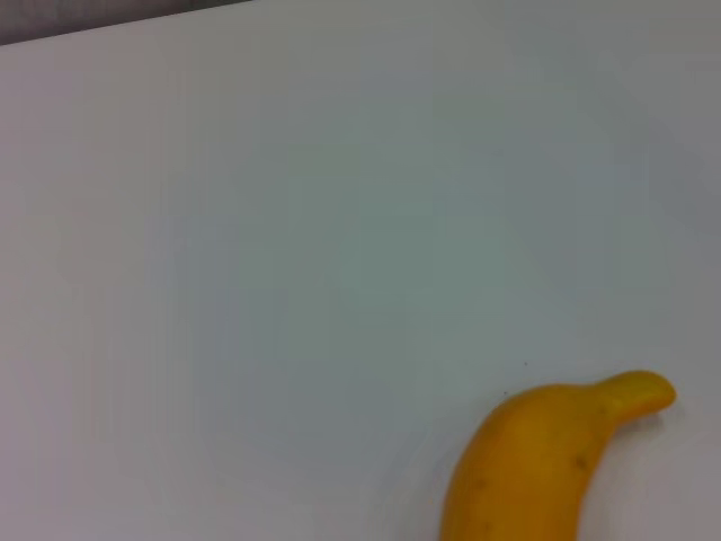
- whats closer to the camera the spot at (432, 27) or the spot at (372, 239)
= spot at (372, 239)
- I want to know how far the spot at (575, 419) is from the camera. (in inches) Just the number.
= 8.1
- I'm trying to figure out if the spot at (133, 118) or the spot at (306, 330) is closer to the camera. Which?
= spot at (306, 330)
- How far is the spot at (432, 27) to the spot at (306, 330) (inches)? Just the number.
= 7.4
